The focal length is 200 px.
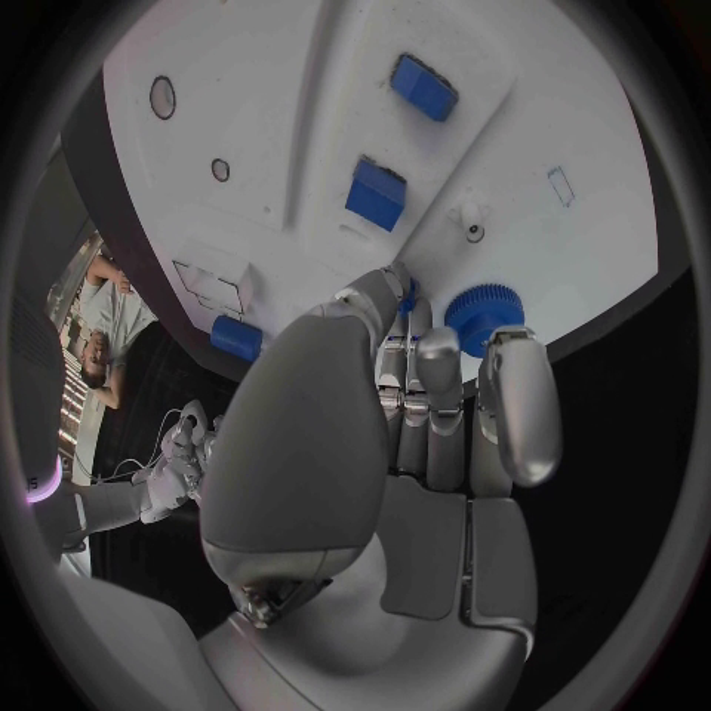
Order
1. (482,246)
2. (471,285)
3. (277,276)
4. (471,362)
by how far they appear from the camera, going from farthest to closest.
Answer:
(471,362) → (277,276) → (471,285) → (482,246)

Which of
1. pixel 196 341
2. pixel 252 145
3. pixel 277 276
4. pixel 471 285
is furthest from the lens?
pixel 196 341

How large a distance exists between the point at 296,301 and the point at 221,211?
0.085 m

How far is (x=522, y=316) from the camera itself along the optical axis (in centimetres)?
10.8

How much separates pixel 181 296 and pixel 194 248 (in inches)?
4.68

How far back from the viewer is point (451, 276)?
114 millimetres

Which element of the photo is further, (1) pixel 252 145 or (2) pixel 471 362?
(2) pixel 471 362

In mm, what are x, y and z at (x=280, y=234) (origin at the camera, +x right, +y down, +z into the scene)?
(-50, -62, 115)

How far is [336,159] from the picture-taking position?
7.1 centimetres

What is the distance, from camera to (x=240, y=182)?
0.268ft

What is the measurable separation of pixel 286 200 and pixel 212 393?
1325mm

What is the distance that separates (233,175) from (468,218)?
11.8 centimetres

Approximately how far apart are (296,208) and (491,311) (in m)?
0.128

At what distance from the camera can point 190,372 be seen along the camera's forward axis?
1.014 meters

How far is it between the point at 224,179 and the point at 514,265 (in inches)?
6.61

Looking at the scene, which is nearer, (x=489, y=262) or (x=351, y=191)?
(x=351, y=191)

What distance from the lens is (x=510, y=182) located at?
0.061 meters

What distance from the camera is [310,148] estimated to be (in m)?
0.073

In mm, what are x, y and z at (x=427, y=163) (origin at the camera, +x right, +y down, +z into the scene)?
(28, -62, 64)

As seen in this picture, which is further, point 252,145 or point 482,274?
point 482,274

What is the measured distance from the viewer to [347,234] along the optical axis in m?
0.101

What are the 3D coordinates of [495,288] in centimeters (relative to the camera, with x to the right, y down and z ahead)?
(8.6, -3.4, 10.7)

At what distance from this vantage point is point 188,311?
0.739ft
